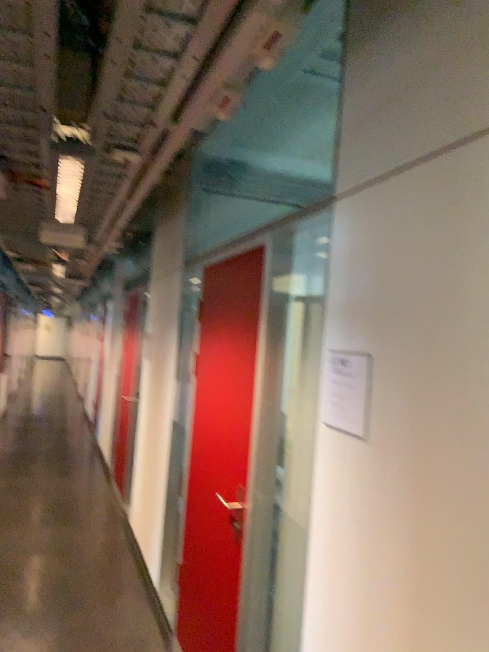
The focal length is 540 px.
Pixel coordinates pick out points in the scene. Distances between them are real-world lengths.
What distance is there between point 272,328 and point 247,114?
1759 millimetres

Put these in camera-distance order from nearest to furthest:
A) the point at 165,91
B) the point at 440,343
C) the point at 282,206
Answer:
the point at 440,343 < the point at 165,91 < the point at 282,206

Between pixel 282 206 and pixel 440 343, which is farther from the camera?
pixel 282 206

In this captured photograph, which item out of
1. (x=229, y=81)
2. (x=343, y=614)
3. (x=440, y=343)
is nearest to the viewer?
(x=440, y=343)

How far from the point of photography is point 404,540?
47.0 inches

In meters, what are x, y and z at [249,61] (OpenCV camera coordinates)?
(0.01, -0.55, 1.15)

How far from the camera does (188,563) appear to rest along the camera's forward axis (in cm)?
308

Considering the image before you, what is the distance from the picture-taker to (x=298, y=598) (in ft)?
6.27

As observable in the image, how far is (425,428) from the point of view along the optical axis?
1.14 metres

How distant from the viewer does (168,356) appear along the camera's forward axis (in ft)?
13.6

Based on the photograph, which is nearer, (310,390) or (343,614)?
(343,614)

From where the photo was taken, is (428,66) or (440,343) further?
(428,66)

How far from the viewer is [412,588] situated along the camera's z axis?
3.80ft

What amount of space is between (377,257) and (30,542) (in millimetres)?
3985

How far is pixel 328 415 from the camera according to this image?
1629mm

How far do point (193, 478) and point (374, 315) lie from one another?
2.15 metres

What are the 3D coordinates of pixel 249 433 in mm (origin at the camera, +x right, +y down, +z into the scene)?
(25, 465, 2207)

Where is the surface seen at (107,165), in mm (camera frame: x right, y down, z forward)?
(-475, -533, 1883)

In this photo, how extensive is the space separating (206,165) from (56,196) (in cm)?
174

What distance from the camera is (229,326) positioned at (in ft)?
8.54

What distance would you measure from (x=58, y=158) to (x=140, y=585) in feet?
10.1

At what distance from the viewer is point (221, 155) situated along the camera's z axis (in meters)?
3.70

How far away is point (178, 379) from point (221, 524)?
148 centimetres
